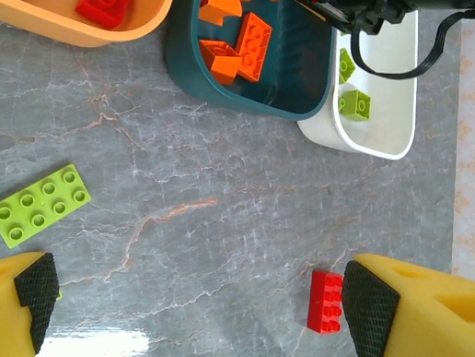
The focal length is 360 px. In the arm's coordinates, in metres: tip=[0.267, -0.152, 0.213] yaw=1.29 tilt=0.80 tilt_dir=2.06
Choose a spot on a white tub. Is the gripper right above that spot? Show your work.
White tub: at (393, 136)
Spot straight below the gripper: (36, 205)
Error right in the image ≈ 0.404 m
Error up in the image ≈ 0.057 m
Image right, in the arm's axes = (cos(yaw), sin(yaw)) = (cos(1.29), sin(1.29)) = (0.277, 0.961)
Image up, in the arm's axes = (-sin(yaw), cos(yaw)) = (-0.961, 0.277)
Move = error right · image right + error up · image up = 0.404 · (0.277, 0.961) + 0.057 · (-0.961, 0.277) = (0.057, 0.404) m
Target = tip + move = (0.267, -0.152) + (0.057, 0.404) = (0.324, 0.252) m
Length of the move = √(0.057² + 0.404²) = 0.408 m
Lined up (within 0.02 m)? 0.408 ≥ 0.02, so no
